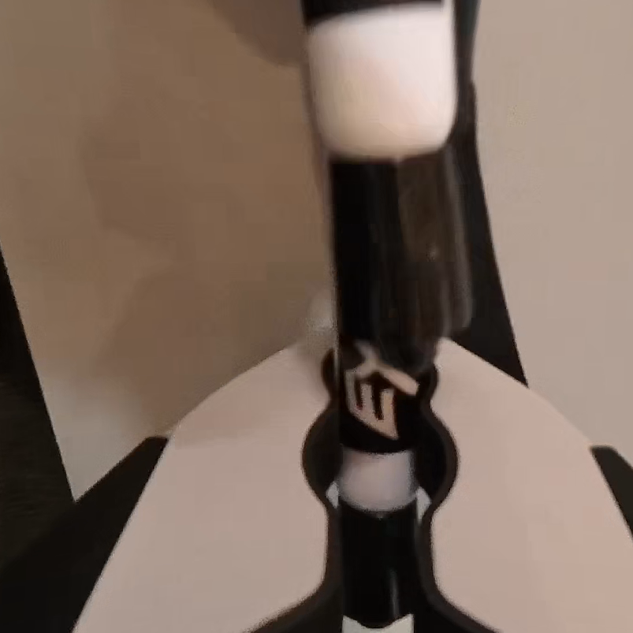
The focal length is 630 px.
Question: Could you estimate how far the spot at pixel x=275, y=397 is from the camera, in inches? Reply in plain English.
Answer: The camera sees the spot at pixel x=275, y=397 at a depth of 4.2 in.

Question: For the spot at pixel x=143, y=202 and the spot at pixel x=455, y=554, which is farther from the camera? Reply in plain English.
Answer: Comparing how far the spot at pixel x=143, y=202 and the spot at pixel x=455, y=554 are from the camera, the farther is the spot at pixel x=143, y=202.

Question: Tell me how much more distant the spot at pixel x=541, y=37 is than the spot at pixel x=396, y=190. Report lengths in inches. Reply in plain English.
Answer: How much farther the spot at pixel x=541, y=37 is than the spot at pixel x=396, y=190 from the camera: 3.1 in.

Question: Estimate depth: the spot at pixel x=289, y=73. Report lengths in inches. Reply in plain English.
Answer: The picture puts the spot at pixel x=289, y=73 at a depth of 6.4 in.

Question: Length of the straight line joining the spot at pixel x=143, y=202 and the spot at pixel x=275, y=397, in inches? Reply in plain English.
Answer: The 3D distance between the spot at pixel x=143, y=202 and the spot at pixel x=275, y=397 comes to 3.2 in.

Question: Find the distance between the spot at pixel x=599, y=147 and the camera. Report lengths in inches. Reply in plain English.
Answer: The range from the camera to the spot at pixel x=599, y=147 is 6.3 in.

